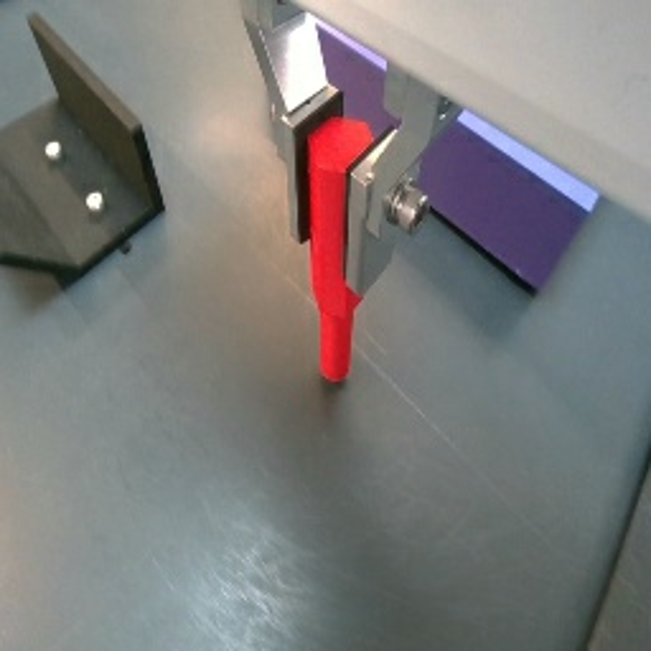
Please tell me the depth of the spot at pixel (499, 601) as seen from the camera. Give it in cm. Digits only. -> 17
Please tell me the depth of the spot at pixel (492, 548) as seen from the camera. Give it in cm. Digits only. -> 18
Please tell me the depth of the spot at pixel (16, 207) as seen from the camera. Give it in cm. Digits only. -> 23
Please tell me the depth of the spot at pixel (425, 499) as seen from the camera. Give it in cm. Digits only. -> 18
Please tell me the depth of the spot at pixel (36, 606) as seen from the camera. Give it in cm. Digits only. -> 16
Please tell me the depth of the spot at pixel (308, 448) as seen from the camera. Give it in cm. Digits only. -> 19
